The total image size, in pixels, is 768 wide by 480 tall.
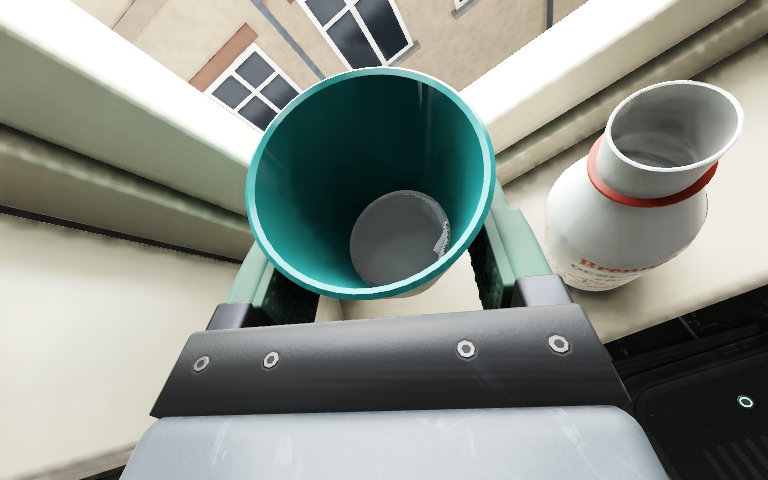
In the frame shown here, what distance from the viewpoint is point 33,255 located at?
13.6cm

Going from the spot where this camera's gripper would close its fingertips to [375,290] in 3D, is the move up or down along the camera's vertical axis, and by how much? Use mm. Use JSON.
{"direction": "down", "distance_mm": 21}

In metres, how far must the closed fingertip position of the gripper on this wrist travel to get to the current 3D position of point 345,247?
0.041

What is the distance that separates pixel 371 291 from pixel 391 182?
9.3 cm

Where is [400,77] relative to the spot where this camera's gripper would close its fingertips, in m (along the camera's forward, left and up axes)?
(-0.040, -0.003, 0.043)

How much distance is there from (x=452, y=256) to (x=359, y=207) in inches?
3.98

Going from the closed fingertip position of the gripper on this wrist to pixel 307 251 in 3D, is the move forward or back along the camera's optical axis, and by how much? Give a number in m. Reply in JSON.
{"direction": "back", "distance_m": 0.022}

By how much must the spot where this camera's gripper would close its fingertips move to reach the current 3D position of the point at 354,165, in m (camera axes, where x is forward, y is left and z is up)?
(0.004, 0.016, 0.027)

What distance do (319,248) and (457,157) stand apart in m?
0.067

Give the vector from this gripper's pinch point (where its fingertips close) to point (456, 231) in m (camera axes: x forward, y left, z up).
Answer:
(-0.008, -0.029, -0.004)

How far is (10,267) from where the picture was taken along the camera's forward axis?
0.128 meters

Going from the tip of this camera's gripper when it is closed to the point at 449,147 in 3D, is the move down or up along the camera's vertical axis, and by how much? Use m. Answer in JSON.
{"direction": "up", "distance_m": 0.025}

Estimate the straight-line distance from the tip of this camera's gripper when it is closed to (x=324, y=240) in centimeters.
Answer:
3.1

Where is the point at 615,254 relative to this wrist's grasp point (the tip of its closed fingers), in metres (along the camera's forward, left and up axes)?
(0.007, -0.108, -0.015)

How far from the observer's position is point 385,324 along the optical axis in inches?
2.63

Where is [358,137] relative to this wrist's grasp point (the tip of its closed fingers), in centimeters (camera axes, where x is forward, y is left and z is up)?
(-1.1, 1.3, 3.4)

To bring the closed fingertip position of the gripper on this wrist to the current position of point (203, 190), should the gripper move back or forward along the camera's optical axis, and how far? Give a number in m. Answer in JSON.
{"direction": "forward", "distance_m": 0.050}

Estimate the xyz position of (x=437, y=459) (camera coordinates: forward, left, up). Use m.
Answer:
(0.047, -0.009, -0.036)

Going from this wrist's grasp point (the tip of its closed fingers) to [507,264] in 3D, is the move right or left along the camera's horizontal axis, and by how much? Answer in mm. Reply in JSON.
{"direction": "right", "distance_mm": 32}

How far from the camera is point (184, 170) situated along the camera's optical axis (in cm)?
16.4
